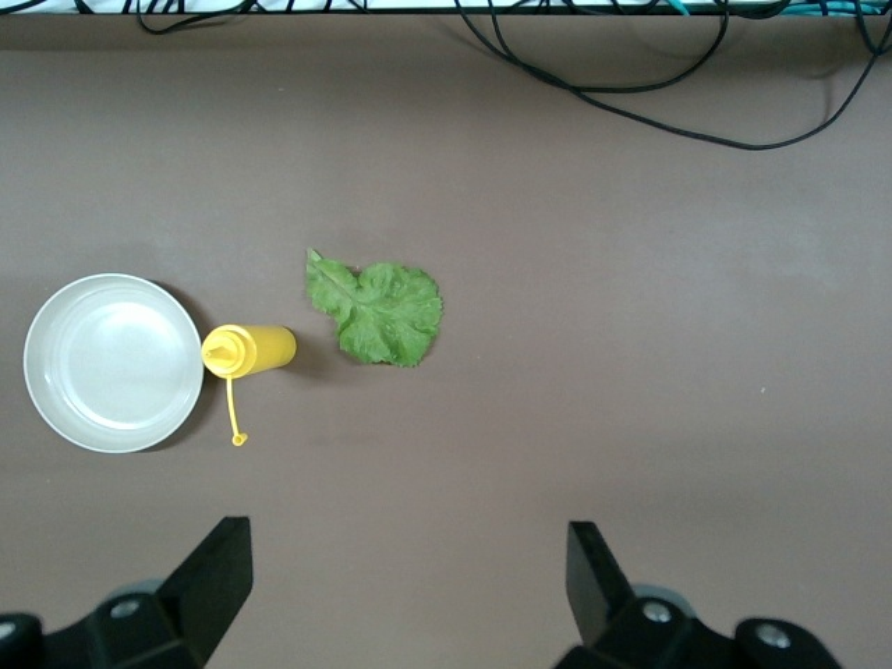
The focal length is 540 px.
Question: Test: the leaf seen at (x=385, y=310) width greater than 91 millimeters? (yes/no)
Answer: Yes.

